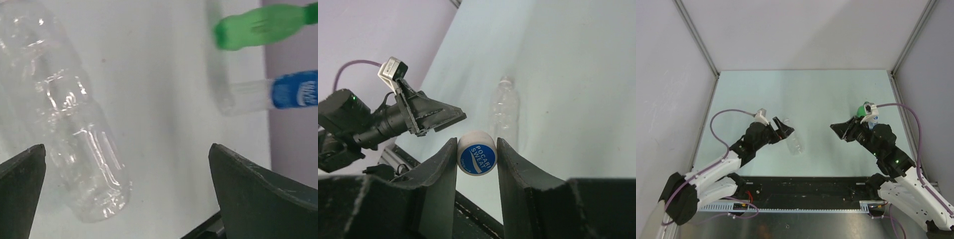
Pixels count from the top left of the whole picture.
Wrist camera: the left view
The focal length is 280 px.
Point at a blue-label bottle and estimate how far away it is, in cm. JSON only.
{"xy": [303, 88], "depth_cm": 40.4}
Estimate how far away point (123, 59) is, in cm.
33.1
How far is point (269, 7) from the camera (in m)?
0.434
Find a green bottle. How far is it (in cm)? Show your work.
Pixel: (267, 24)
Endpoints: (265, 6), (275, 42)
Size in pixels = sqrt((275 - 265)^2 + (42 - 6)^2) = 37 px
Real size: about 5.8 cm
Depth = focal length * real size / size in pixels = 280 * 5.8 / 37 = 43.9 cm
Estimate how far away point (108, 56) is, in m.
0.314
